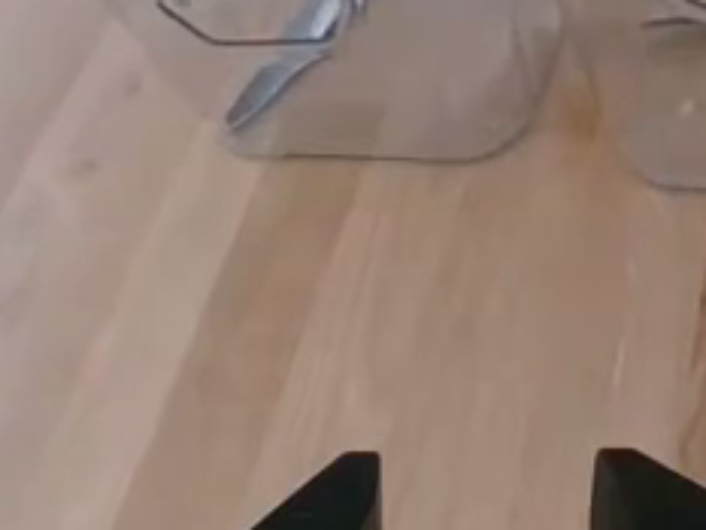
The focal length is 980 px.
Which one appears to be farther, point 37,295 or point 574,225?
point 37,295

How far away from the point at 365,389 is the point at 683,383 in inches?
4.22

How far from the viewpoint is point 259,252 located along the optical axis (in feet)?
1.32

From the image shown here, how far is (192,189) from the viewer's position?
44.0cm

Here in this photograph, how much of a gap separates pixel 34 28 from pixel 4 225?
0.15m

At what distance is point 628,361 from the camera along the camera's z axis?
31.1 centimetres

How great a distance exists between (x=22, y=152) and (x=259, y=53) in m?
0.19

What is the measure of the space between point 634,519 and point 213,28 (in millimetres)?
308

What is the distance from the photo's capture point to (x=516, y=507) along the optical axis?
294mm

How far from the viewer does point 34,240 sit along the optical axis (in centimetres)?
45.7

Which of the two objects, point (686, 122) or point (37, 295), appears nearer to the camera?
point (686, 122)

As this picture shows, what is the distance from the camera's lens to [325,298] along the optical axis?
374 millimetres

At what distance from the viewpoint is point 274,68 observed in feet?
1.23

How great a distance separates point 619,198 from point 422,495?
0.424ft

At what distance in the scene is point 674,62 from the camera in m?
0.38

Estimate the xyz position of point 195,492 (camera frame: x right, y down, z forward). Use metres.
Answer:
(-0.055, 0.080, 0.342)

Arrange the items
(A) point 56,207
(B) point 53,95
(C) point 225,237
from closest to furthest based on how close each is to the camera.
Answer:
(C) point 225,237 < (A) point 56,207 < (B) point 53,95

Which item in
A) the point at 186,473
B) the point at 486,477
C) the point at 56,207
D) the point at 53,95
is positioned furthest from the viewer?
the point at 53,95

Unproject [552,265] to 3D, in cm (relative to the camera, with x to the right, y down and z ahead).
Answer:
(7.1, 0.0, 34.5)

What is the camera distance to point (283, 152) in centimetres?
42.7

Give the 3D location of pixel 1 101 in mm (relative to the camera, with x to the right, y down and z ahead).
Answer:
(-187, -87, 539)

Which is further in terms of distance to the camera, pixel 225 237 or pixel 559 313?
pixel 225 237
